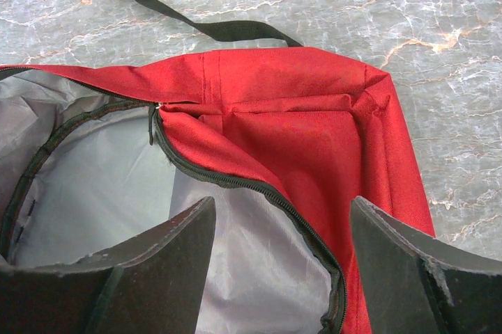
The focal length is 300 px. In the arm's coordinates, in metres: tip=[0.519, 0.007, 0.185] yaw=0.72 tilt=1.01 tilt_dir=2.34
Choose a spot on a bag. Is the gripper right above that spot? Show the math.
Bag: at (263, 129)
Where the gripper would land: (296, 202)
Gap right in the picture ≈ -0.031 m
Gap up in the picture ≈ 0.071 m
Picture right, in the arm's axes = (cos(yaw), sin(yaw)) = (cos(0.72), sin(0.72)) = (0.752, 0.659)
Picture up, in the arm's axes = (-sin(yaw), cos(yaw)) = (-0.659, 0.752)
Move = gap right * picture right + gap up * picture up = -0.031 * (0.752, 0.659) + 0.071 * (-0.659, 0.752) = (-0.070, 0.033) m
Goal = tip + move = (0.519, 0.007) + (-0.070, 0.033) = (0.449, 0.040) m
Length of the move = sqrt((-0.070)^2 + 0.033^2) = 0.077 m
Lined up (within 0.02 m)? 0.077 >= 0.02, so no
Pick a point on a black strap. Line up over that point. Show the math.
Black strap: at (232, 30)
Where the gripper would land: (296, 202)
Gap right in the picture ≈ -0.073 m
Gap up in the picture ≈ 0.194 m
Picture right, in the arm's axes = (cos(yaw), sin(yaw)) = (cos(0.72), sin(0.72)) = (0.752, 0.659)
Picture up, in the arm's axes = (-sin(yaw), cos(yaw)) = (-0.659, 0.752)
Move = gap right * picture right + gap up * picture up = -0.073 * (0.752, 0.659) + 0.194 * (-0.659, 0.752) = (-0.183, 0.098) m
Goal = tip + move = (0.519, 0.007) + (-0.183, 0.098) = (0.336, 0.105) m
Length of the move = sqrt((-0.183)^2 + 0.098^2) = 0.208 m
Lined up before moving (within 0.02 m)? 0.208 >= 0.02, so no
